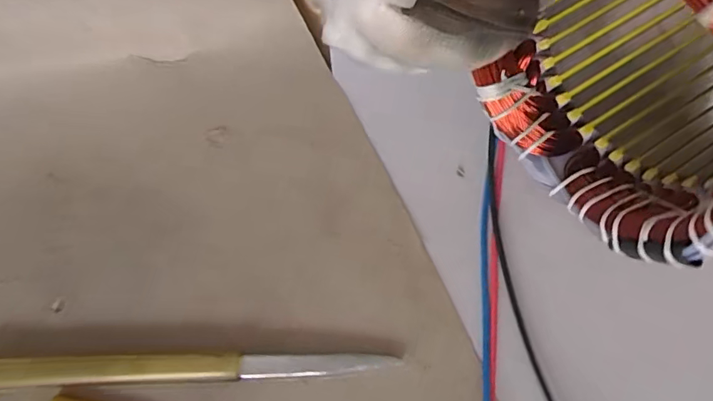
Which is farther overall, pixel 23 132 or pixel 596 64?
pixel 23 132

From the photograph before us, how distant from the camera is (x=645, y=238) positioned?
0.169 metres

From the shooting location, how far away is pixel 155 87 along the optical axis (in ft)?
0.876

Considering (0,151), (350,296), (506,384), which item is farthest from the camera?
(0,151)

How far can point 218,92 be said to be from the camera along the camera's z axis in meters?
0.266

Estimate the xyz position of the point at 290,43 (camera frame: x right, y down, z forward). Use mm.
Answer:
(-35, -85, 269)

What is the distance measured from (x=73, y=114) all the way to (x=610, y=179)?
265mm

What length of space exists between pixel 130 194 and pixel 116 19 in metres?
0.087

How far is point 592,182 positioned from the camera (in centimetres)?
20.7

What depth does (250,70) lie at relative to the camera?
0.269 metres

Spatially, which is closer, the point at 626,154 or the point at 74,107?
the point at 626,154

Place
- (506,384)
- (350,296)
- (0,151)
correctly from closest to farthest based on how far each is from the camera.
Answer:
(506,384) → (350,296) → (0,151)

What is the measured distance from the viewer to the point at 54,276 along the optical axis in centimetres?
23.8

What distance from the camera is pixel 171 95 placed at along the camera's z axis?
26.6 cm

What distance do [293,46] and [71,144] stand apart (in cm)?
12.4

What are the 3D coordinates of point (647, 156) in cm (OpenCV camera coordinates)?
(12.5, -1.9, 20.1)

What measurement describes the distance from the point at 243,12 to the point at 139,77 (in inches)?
2.54

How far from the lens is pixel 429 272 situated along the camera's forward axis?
222mm

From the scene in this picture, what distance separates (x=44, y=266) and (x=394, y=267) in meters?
0.166

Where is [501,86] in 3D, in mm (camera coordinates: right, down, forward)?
(66, -52, 217)

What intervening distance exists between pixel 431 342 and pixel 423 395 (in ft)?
0.073

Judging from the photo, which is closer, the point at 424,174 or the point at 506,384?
the point at 506,384

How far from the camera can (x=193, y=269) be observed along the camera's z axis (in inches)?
9.05
